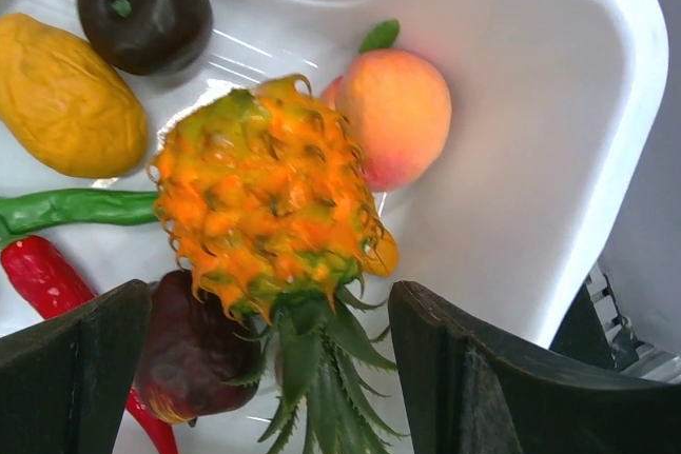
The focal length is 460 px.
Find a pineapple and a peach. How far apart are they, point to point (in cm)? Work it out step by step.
Pineapple: pixel (266, 211), depth ~ 18.1 cm
Peach: pixel (393, 96), depth ~ 23.0 cm
Offset across the image ~ 8.6 cm
Depth offset = 23.0 - 18.1 = 4.9 cm
Total distance = sqrt(offset across the image**2 + depth offset**2) = sqrt(8.6**2 + 4.9**2) = 9.9 cm
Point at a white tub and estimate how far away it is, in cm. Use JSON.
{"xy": [545, 47], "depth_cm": 18.7}
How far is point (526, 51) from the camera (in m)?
0.195
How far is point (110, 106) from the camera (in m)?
0.224
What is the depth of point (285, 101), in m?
0.188
